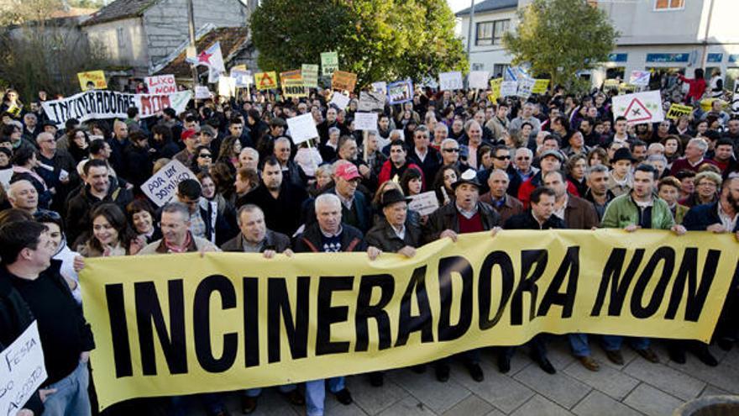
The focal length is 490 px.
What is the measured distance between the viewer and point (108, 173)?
5492 mm

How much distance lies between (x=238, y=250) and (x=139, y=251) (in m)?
0.75

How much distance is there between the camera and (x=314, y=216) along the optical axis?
15.9ft

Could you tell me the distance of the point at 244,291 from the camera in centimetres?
368

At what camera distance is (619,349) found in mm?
4738

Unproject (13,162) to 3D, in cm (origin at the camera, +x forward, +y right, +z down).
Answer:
(602, -437, -56)

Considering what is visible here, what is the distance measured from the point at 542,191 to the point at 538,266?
0.69 meters

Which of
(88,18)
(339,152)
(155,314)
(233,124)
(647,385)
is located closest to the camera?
(155,314)

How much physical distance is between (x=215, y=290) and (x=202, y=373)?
64 centimetres

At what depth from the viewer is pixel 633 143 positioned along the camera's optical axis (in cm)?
769

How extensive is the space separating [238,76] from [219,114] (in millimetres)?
5739

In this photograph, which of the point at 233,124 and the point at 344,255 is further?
the point at 233,124

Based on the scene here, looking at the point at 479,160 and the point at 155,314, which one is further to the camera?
the point at 479,160

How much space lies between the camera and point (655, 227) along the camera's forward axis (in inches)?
184

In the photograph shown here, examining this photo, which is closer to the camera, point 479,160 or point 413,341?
point 413,341

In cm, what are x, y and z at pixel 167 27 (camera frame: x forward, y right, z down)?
(3103, -1278, -1142)

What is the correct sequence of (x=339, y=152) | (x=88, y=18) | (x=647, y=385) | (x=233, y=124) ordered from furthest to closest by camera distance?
1. (x=88, y=18)
2. (x=233, y=124)
3. (x=339, y=152)
4. (x=647, y=385)

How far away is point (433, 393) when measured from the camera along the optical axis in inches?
166

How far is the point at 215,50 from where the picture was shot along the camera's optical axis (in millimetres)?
14531

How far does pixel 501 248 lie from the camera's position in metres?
4.17

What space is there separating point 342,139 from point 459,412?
4.25 m

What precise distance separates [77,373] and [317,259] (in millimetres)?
1702

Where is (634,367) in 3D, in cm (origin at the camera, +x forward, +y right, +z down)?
(457, 247, 149)
